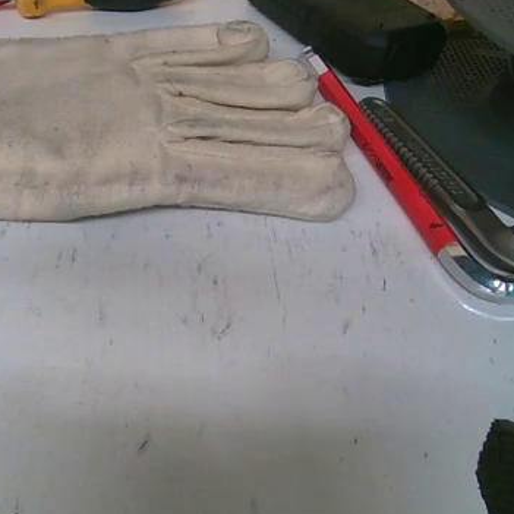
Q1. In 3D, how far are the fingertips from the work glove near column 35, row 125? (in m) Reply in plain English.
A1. Right now, the work glove near column 35, row 125 is 0.170 m from the gripper tips.

